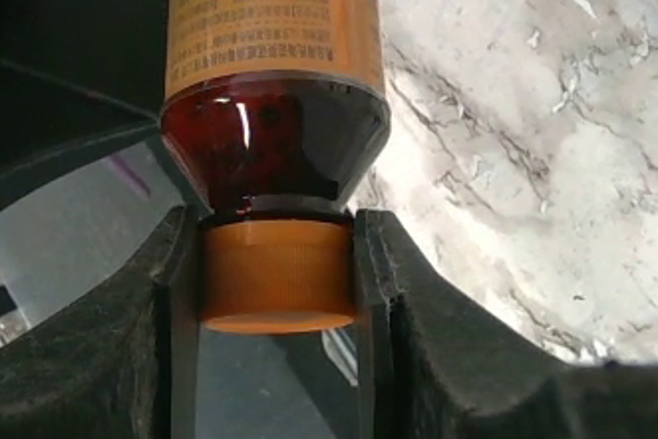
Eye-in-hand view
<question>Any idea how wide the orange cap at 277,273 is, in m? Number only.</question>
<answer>0.020</answer>
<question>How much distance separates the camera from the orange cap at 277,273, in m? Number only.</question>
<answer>0.117</answer>
